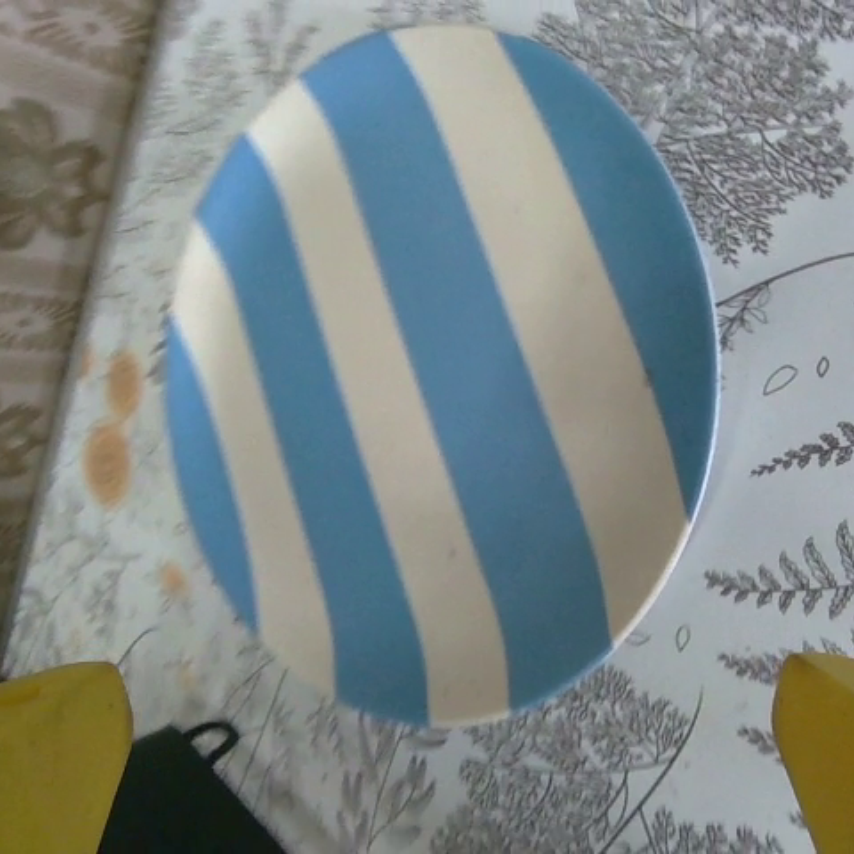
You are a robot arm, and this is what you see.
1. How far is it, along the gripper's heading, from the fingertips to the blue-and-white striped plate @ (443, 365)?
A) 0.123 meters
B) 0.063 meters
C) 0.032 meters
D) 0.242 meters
A
